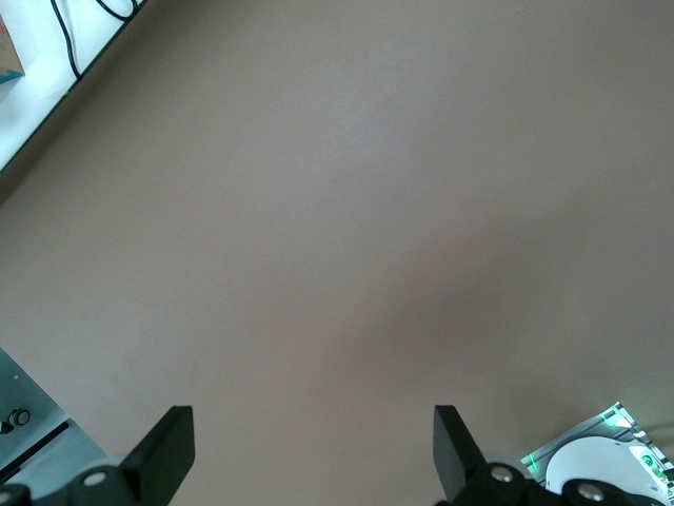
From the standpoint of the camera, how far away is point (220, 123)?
1.998ft

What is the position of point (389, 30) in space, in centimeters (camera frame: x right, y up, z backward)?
(6.7, 31.2, -55.7)

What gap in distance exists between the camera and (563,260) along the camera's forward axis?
1.935 feet

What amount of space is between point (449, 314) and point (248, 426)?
396 millimetres

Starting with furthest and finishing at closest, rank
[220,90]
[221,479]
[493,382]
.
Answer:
[221,479] → [493,382] → [220,90]

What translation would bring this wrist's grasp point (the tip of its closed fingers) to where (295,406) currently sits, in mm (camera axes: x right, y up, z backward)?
(-65, -189, -525)

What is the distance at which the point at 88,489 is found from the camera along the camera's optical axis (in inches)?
3.89

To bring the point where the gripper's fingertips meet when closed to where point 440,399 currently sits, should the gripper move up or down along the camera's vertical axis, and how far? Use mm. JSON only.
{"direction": "down", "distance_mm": 165}

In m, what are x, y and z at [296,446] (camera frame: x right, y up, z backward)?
(-0.076, -0.327, -0.704)

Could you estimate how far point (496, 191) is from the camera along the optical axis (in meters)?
0.582

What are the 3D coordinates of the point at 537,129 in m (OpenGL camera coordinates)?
(0.272, 0.177, -0.560)

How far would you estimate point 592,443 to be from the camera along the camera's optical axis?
624 millimetres

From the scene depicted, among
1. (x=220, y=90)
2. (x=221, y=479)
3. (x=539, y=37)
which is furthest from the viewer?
(x=221, y=479)

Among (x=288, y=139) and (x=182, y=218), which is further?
(x=182, y=218)

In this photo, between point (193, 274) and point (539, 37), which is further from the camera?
point (193, 274)

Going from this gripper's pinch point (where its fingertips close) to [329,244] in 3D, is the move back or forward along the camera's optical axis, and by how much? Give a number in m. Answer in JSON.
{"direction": "forward", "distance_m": 0.462}

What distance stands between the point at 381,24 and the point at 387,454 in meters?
0.666

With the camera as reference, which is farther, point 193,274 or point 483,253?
point 193,274

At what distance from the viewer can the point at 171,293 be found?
67.4cm

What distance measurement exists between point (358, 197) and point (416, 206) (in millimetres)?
86

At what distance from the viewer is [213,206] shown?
0.635m

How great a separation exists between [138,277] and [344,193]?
37.2 centimetres

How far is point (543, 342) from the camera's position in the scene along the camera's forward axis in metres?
0.617

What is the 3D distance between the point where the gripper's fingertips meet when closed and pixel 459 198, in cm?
48.7

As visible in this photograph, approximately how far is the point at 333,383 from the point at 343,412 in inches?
2.19

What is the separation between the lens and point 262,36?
57.7 cm

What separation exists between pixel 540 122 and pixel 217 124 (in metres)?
0.463
